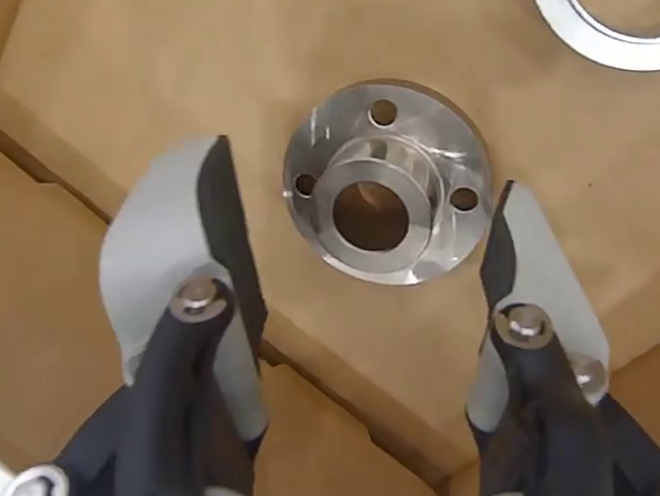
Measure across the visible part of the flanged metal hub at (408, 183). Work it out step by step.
Physical size ≈ 5.2 cm
Edges: (283, 183), (490, 183)
Apparent size = 490 - 283 = 207 px
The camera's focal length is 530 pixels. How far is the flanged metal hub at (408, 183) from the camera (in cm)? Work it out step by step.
Distance = focal length · physical size / apparent size = 530 · 5.2 / 207 = 13.3 cm
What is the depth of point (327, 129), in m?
0.133
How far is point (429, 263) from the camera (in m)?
0.139
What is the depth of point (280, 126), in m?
0.147
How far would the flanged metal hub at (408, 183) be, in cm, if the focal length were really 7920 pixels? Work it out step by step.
Distance = focal length · physical size / apparent size = 7920 · 5.2 / 207 = 199.0 cm
